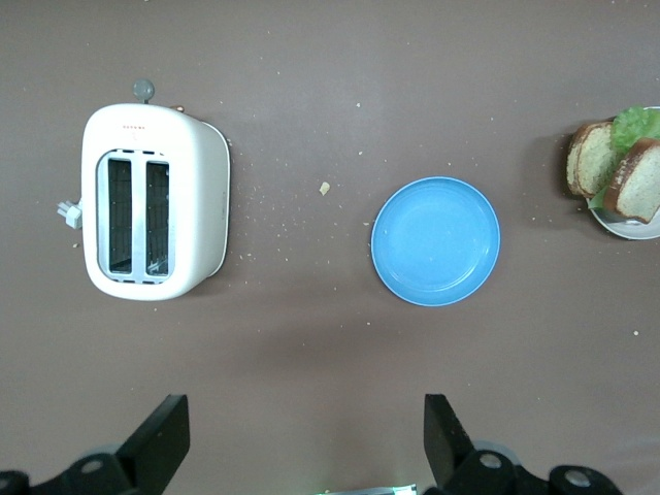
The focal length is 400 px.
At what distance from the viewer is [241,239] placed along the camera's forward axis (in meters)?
0.613

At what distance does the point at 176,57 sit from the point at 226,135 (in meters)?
0.127

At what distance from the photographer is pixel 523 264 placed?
0.638 metres

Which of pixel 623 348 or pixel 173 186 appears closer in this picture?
pixel 173 186

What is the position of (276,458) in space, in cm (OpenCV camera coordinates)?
(-9.6, 35.2, 67.8)

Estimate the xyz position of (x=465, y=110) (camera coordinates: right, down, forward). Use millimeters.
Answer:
(198, -211, 594)

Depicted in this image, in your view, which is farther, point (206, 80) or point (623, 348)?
point (623, 348)

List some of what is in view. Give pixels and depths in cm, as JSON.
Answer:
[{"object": "sandwich", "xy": [616, 171], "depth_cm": 52.4}, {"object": "toaster", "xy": [155, 203], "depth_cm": 46.5}, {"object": "blue plate", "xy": [435, 240], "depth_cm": 62.0}]

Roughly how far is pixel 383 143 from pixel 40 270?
557 mm

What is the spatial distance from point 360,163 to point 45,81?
0.464 m

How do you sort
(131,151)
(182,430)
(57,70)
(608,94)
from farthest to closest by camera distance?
1. (608,94)
2. (57,70)
3. (131,151)
4. (182,430)

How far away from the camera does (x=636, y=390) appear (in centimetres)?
68.3

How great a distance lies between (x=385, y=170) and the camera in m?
0.604

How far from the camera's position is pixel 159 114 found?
428 mm

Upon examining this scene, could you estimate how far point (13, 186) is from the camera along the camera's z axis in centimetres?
58.5

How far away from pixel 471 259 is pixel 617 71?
1.154 ft

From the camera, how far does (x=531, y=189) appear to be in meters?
0.618

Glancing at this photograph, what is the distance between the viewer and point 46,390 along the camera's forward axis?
25.21 inches
